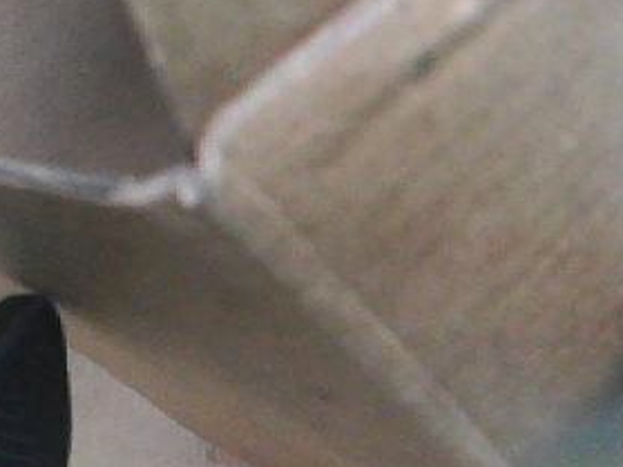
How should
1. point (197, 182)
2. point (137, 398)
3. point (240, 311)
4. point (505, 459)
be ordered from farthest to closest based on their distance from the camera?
point (137, 398) > point (505, 459) > point (240, 311) > point (197, 182)

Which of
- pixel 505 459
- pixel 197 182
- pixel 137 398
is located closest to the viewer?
pixel 197 182

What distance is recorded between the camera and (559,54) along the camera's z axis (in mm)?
82

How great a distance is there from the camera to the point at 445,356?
0.098 m

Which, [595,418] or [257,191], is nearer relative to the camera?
[257,191]

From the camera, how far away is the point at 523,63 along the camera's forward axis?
3.14 inches

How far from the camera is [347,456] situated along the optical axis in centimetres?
15.2

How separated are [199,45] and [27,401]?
2.29 inches

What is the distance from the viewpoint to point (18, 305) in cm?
11.7

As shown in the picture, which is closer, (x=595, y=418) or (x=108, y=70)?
(x=595, y=418)

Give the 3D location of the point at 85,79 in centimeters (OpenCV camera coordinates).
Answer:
(-6.5, -4.5, 31.8)

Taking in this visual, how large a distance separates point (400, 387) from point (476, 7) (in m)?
0.038

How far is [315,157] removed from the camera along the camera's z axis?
0.242ft

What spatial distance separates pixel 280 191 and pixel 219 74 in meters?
0.010

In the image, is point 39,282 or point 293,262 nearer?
point 293,262

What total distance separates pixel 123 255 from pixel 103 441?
0.592ft

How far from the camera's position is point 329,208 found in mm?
77

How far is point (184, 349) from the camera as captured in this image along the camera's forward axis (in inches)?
5.19

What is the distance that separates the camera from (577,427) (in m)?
0.125

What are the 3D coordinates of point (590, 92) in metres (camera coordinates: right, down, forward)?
(0.022, -0.011, 0.087)

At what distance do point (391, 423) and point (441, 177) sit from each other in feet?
0.125

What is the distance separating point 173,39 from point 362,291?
29 mm

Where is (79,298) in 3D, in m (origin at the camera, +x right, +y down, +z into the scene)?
(-0.026, 0.007, 0.128)
